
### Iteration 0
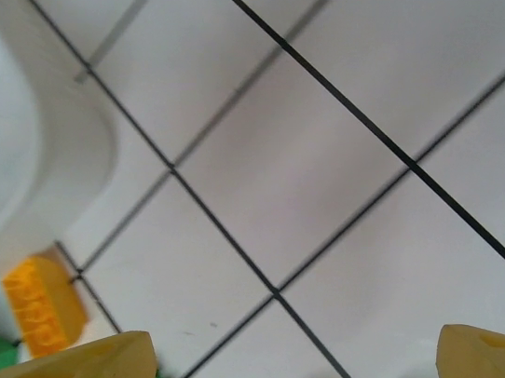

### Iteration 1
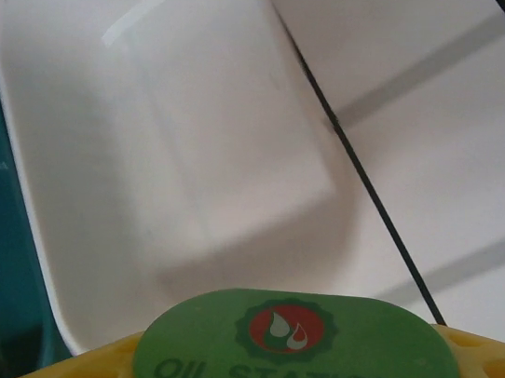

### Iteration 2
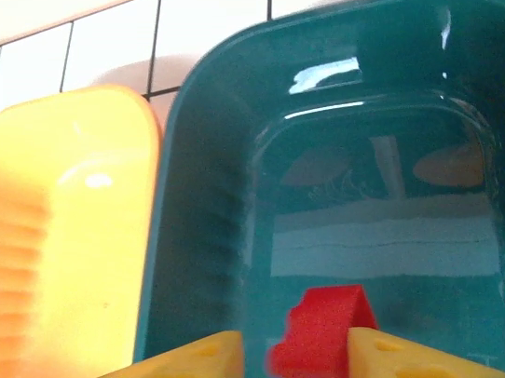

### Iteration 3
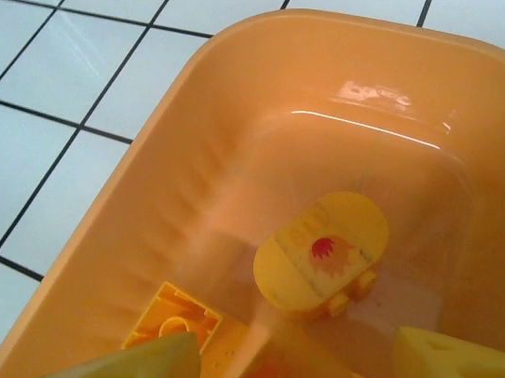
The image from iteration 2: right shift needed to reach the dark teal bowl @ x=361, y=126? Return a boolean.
true

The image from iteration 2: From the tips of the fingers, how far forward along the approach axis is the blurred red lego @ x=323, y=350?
About 0.5 cm along the axis.

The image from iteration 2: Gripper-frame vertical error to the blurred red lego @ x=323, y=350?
Approximately 0.6 cm down.

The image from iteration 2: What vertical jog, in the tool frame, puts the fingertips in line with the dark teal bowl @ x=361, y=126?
Jog 2.4 cm up.

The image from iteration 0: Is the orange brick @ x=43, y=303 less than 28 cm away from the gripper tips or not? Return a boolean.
true

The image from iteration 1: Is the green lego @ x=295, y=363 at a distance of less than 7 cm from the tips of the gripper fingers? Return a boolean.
true

